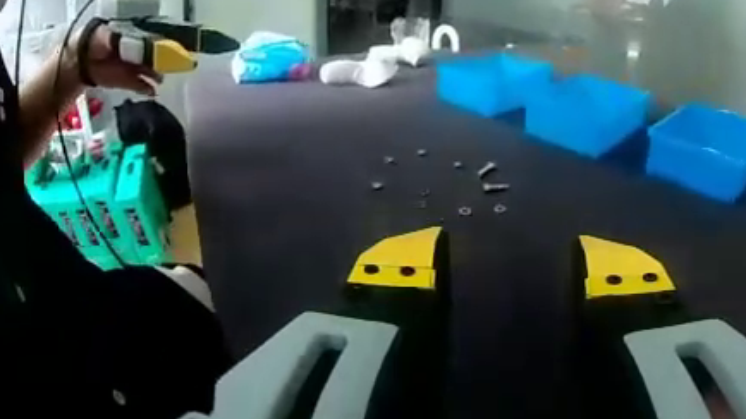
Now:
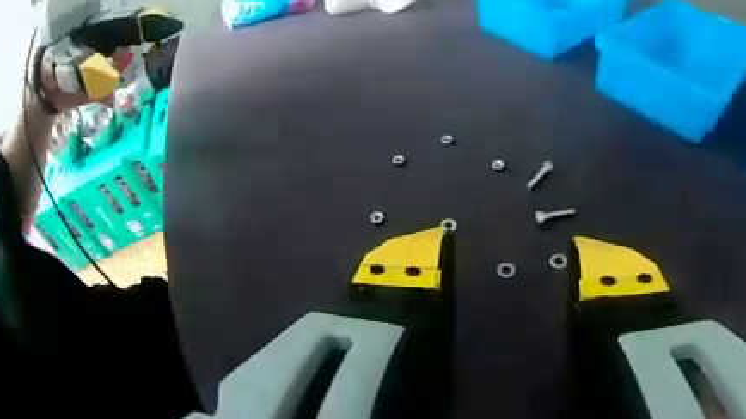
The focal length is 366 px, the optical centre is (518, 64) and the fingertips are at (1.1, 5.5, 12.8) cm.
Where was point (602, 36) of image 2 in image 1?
[529, 96]
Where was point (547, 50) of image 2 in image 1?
[488, 111]
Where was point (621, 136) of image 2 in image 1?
[546, 161]
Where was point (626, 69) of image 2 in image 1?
[545, 113]
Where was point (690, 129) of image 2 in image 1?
[593, 149]
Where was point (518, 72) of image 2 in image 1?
[466, 126]
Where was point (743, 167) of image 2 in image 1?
[636, 169]
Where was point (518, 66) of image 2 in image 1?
[466, 122]
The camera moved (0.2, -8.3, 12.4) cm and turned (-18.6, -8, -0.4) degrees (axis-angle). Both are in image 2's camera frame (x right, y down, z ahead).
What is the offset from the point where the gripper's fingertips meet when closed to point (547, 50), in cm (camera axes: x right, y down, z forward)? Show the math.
Same point in image 1: (488, 111)
Lens distortion: small
Corrected for the turn = (488, 111) rotated by (18.6, 8, 0.4) degrees = (540, -9)
Parallax in y = -9 - 50 = -59 px
Pixels from centre = -9 - 64 = -73 px
Depth = (focal length * move down - pixels from centre * move ahead) / parallax = (366 * (-8.3) - (-73) * 12.4) / (-59) = (-3037.8 - (-905.2)) / (-59) = -2132.6 / (-59) = 36.1 cm
Right of the camera = (x - centre x) * depth / focal length = (547 - 518) * 36.1 / 366 = 2.9 cm
Down from the camera = (y - centre y) * depth / focal length = (50 - 64) * 36.1 / 366 = -1.4 cm
Offset = (right, down, depth) - fingertips = (2.9, -1.4, 36.1) - (1.1, 5.5, 12.8) = (1.8, -6.9, 23.3) cm
Between the fingers? no
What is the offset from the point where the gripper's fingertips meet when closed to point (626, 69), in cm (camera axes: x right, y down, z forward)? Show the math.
Same point in image 1: (545, 113)
Lens distortion: small
Corrected for the turn = (545, 113) rotated by (18.6, 8, 0.4) degrees = (598, -7)
Parallax in y = -7 - 69 = -76 px
Pixels from centre = -7 - 64 = -71 px
Depth = (focal length * move down - pixels from centre * move ahead) / parallax = (366 * (-8.3) - (-71) * 12.4) / (-76) = (-3037.8 - (-880.4)) / (-76) = -2157.4 / (-76) = 28.4 cm
Right of the camera ~ 8.6 cm
Down from the camera ~ 0.4 cm
Offset = (right, down, depth) - fingertips = (8.6, 0.4, 28.4) - (1.1, 5.5, 12.8) = (7.5, -5.1, 15.6) cm
Between the fingers? no
